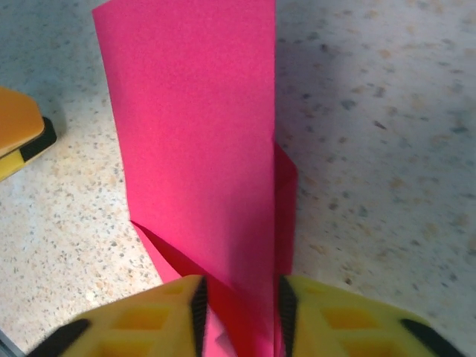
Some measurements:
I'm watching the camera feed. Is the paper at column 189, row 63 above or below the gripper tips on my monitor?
Above.

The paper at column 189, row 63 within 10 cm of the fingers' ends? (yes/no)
Yes.

